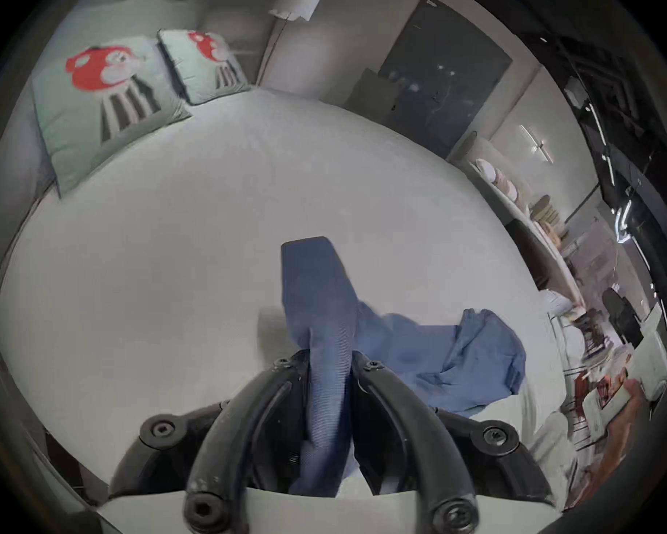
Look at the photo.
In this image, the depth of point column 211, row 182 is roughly 29 centimetres.
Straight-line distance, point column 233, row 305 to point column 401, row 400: 19 centimetres.
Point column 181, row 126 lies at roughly 36 centimetres from the camera.
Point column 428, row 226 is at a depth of 44 centimetres.
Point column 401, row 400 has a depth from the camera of 6 centimetres.
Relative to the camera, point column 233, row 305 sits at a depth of 20 centimetres.
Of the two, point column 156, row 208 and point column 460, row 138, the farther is point column 460, row 138.
